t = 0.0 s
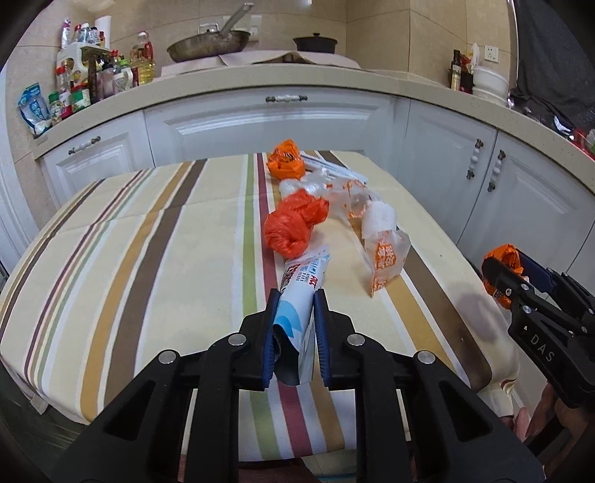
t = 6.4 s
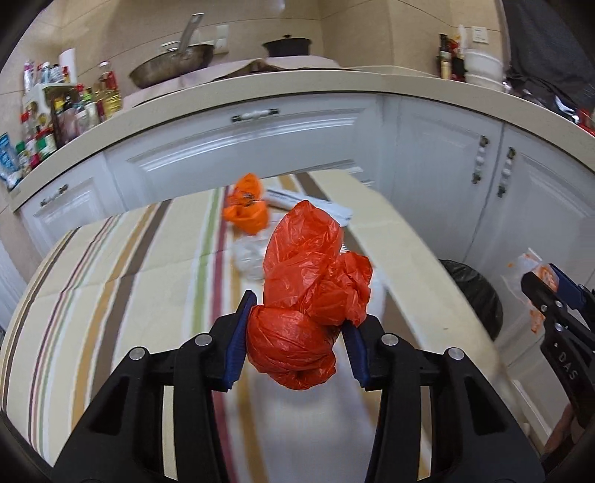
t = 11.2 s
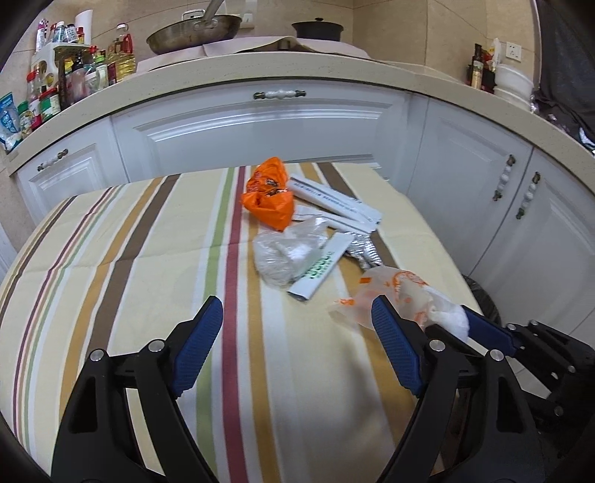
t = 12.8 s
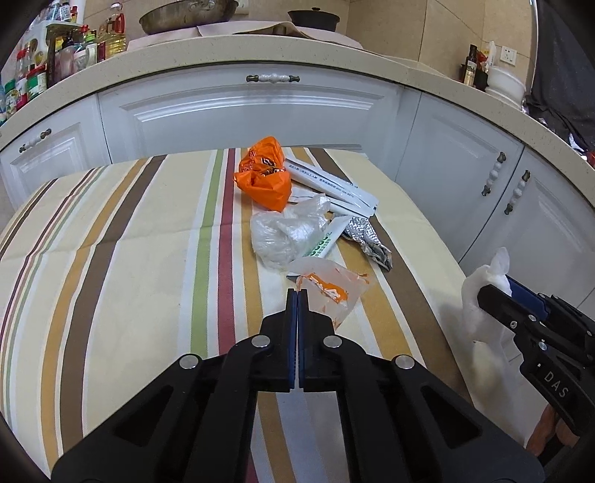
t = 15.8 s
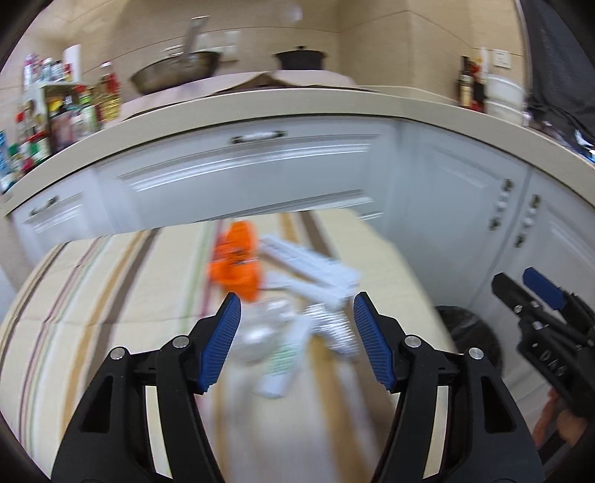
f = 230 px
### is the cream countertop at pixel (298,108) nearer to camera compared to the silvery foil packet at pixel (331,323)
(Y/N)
N

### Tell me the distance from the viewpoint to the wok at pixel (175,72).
44 cm

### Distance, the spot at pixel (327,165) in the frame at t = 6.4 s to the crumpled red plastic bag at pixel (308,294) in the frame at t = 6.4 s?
63 cm

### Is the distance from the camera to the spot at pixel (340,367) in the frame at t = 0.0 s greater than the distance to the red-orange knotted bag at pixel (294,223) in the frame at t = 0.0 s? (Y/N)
N

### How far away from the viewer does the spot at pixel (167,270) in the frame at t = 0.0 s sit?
22 cm

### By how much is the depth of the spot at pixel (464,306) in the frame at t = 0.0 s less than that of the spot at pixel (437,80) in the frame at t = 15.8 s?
40 cm

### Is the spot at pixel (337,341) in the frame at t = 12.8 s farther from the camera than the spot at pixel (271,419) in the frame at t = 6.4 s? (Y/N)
N

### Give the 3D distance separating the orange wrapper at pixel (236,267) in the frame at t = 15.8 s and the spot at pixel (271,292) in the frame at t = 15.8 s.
5 cm

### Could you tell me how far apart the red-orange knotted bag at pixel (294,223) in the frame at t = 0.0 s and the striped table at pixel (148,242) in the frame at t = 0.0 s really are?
19 cm

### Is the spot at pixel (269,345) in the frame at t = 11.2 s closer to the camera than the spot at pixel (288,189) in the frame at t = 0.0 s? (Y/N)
Y

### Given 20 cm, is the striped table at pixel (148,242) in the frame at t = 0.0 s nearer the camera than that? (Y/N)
N

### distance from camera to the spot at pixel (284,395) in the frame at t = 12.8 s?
12 cm

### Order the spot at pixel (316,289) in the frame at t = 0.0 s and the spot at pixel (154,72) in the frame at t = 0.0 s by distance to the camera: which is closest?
The spot at pixel (316,289) in the frame at t = 0.0 s

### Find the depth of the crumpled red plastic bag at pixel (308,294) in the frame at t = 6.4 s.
10 cm

